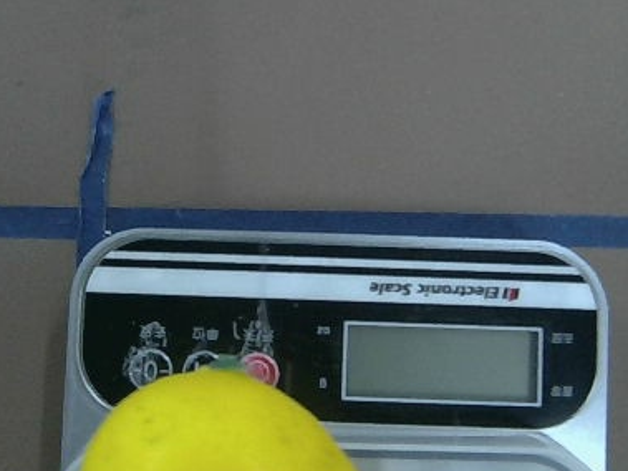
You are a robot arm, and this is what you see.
Prompt: Give the 3D distance separating the surface at (466, 309) and the surface at (144, 57).
[A] 21.5 cm
[B] 12.1 cm
[C] 68.1 cm
[D] 38.3 cm
Response: B

Prompt: camera to the surface at (72, 398) distance pls
[A] 43.5 cm
[B] 9.6 cm
[C] 20.4 cm
Response: C

Prompt: What's the distance from my viewpoint to the surface at (144, 57)?
[A] 41.8 cm
[B] 23.4 cm
Response: B

Prompt: What's the distance from my viewpoint to the surface at (202, 78)?
[A] 23.5 cm
[B] 7.9 cm
[C] 4.5 cm
[D] 13.6 cm
Response: A

Prompt: Compute the depth of the surface at (416, 141) in camera coordinates.
[A] 8.7 cm
[B] 5.3 cm
[C] 14.4 cm
[D] 23.7 cm
Response: D

Prompt: How far away does the surface at (466, 309) sit from the point where this was shot?
[A] 6.8 cm
[B] 3.9 cm
[C] 21.1 cm
[D] 12.0 cm
Response: C

